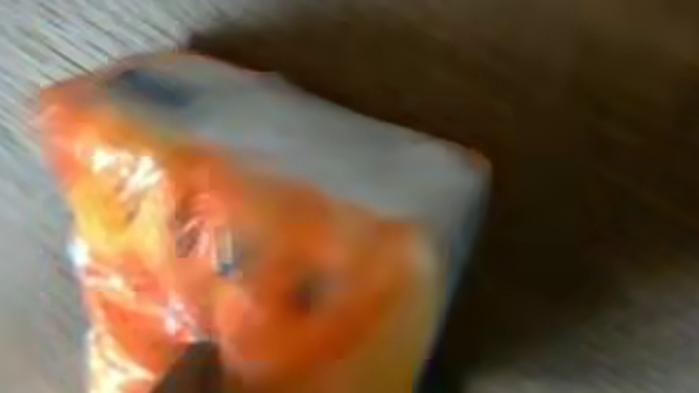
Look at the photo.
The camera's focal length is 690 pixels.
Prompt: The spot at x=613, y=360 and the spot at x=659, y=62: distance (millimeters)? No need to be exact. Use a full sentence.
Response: A straight line from the spot at x=613, y=360 to the spot at x=659, y=62 would be 37 millimeters long.

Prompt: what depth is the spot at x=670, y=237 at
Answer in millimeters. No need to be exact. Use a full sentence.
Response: In camera coordinates, the spot at x=670, y=237 has a depth of 76 millimeters.

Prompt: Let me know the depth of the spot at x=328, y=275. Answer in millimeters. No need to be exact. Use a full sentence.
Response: The z-distance from the camera to the spot at x=328, y=275 is 73 millimeters.

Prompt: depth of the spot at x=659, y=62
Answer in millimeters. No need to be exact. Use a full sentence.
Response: From the viewpoint of this photo, the spot at x=659, y=62 is 68 millimeters away.

